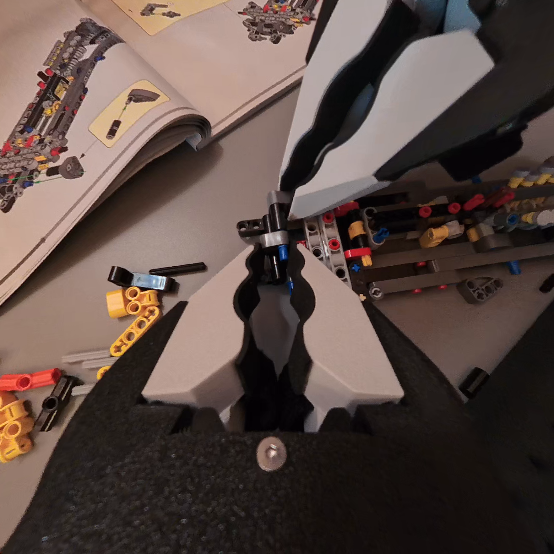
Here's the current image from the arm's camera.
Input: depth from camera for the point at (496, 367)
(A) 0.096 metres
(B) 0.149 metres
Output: B
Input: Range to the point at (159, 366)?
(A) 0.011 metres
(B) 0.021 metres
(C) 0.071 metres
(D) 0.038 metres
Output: C
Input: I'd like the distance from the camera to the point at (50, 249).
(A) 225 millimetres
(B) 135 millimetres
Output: B
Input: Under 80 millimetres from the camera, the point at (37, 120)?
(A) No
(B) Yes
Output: A
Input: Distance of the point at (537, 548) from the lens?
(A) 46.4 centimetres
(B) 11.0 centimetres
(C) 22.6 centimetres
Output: B
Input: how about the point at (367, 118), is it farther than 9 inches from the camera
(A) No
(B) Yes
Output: A
